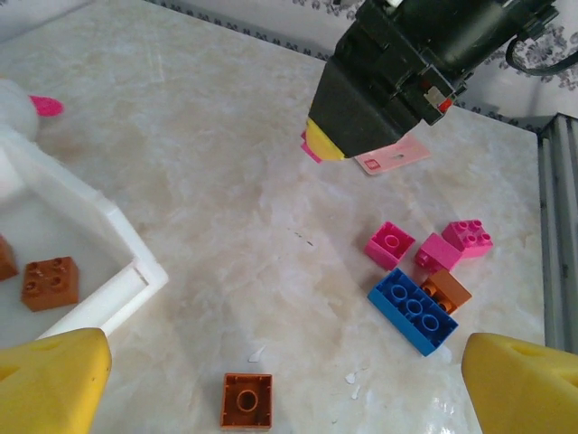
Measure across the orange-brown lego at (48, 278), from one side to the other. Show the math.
True size ≈ 3.6 cm
Edge pixels: (45, 261), (53, 308)
Size in pixels = √((53 - 45)² + (308 - 261)²) = 48 px
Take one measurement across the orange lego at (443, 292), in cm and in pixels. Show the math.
True size ≈ 2.2 cm
Edge pixels: (436, 300), (456, 281)
Size in pixels = √((456 - 436)² + (300 - 281)²) = 28 px
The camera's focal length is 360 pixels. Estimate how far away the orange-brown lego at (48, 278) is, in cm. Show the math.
Depth = focal length · true size / size in pixels = 360 · 3.6 / 48 = 27.0 cm
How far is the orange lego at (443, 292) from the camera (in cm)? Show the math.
Depth = focal length · true size / size in pixels = 360 · 2.2 / 28 = 28.3 cm
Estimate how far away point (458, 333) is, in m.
0.294
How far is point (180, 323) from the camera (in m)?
0.273
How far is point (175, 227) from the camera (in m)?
0.327
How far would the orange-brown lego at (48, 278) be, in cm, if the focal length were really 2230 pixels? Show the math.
Depth = focal length · true size / size in pixels = 2230 · 3.6 / 48 = 167.2 cm
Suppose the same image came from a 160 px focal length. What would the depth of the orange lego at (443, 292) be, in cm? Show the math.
Depth = focal length · true size / size in pixels = 160 · 2.2 / 28 = 12.6 cm
